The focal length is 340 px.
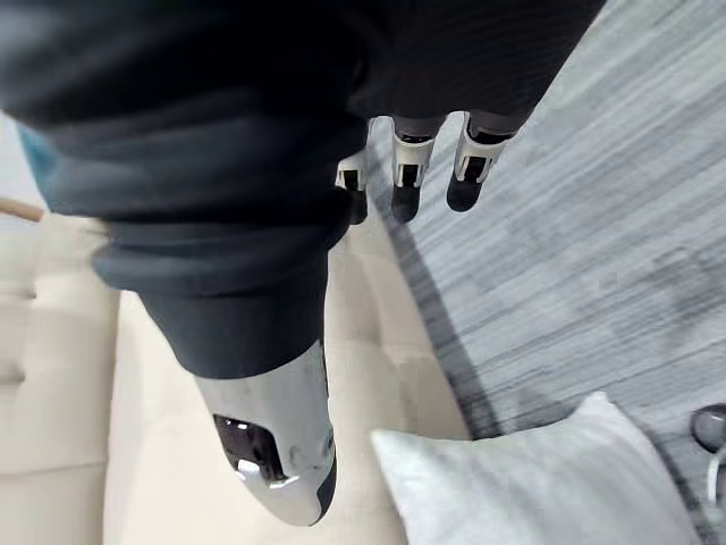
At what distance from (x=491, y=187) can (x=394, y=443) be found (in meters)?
0.532

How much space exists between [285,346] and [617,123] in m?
0.729

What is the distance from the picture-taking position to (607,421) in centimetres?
45.8

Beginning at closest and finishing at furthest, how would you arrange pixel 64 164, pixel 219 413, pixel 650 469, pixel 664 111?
pixel 64 164, pixel 219 413, pixel 650 469, pixel 664 111

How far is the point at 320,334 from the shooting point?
0.238ft

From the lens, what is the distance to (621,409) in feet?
1.490

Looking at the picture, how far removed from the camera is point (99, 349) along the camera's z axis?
0.808m

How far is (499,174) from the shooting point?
68.2cm

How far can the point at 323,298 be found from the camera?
7.2cm

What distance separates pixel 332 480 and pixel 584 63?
2.718ft

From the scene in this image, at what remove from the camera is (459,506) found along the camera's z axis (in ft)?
1.111

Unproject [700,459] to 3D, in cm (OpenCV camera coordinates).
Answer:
(40.9, 20.4, 39.2)

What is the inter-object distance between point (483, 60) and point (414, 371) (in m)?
0.559

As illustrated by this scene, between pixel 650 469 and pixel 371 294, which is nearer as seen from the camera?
pixel 650 469

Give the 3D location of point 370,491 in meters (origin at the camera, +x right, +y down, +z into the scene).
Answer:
(0.017, 0.215, 0.359)

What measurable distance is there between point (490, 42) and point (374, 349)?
497 millimetres

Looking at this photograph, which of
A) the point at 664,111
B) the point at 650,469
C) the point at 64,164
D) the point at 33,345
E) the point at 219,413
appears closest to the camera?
the point at 64,164

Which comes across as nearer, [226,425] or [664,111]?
[226,425]

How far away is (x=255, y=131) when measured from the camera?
43 mm

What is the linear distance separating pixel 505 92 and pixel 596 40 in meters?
0.801

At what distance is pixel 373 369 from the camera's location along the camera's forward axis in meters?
0.498

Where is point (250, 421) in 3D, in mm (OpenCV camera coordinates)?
(-20, 27, 67)
